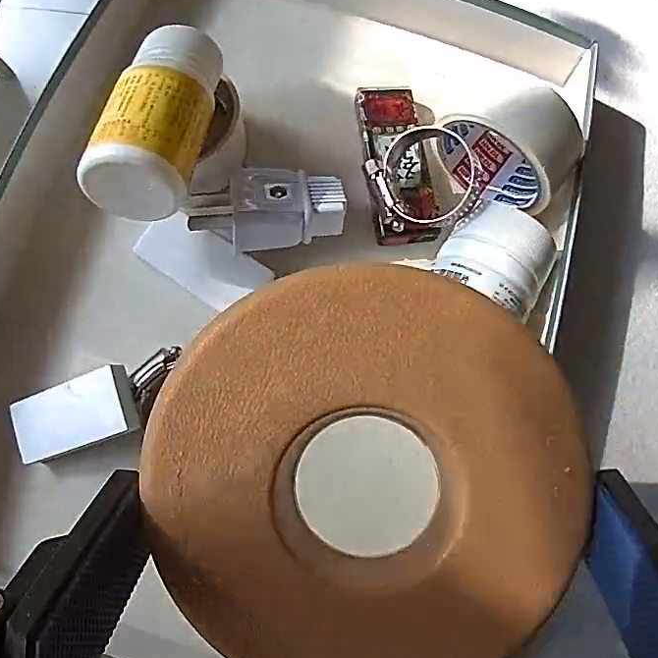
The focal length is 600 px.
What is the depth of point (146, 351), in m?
0.210
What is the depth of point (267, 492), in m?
0.100
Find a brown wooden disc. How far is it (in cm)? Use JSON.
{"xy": [399, 342], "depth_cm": 10.3}
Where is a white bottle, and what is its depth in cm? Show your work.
Position in the image: (497, 253)
Endpoints: (453, 228), (546, 278)
Size in pixels = √((546 - 453)² + (278 - 228)²) = 106 px
True size ≈ 3.7 cm
Distance from the camera = focal length × true size / size in pixels = 600 × 3.7 / 106 = 20.9 cm
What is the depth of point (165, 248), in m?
0.208
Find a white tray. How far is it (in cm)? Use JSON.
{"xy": [49, 298], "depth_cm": 21.0}
